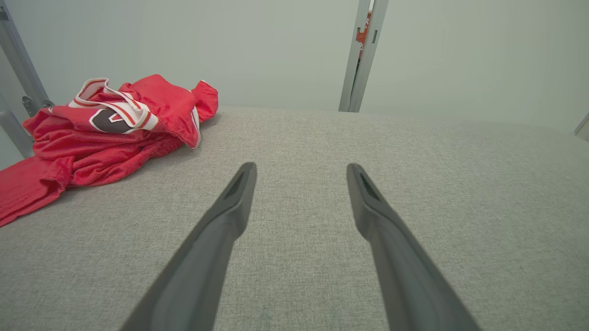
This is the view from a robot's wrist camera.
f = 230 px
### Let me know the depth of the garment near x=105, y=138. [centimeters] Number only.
24.1

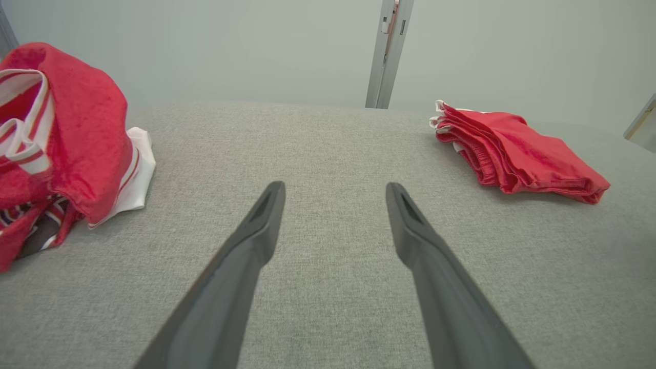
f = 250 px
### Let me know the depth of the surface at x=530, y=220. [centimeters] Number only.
24.9

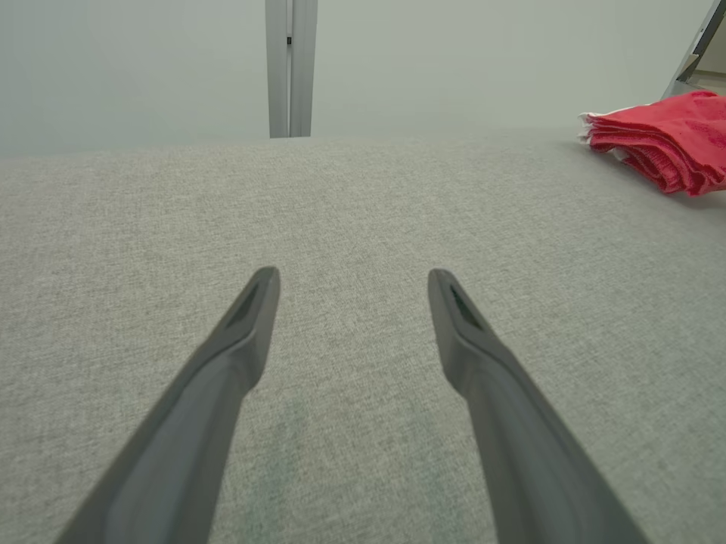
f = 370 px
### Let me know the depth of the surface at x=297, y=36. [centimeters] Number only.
55.1

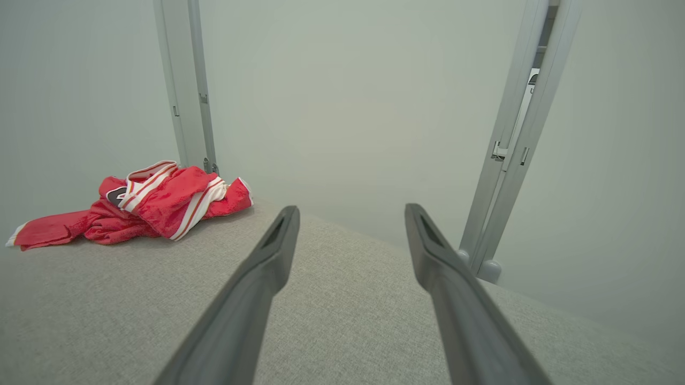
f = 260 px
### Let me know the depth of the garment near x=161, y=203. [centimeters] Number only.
34.4

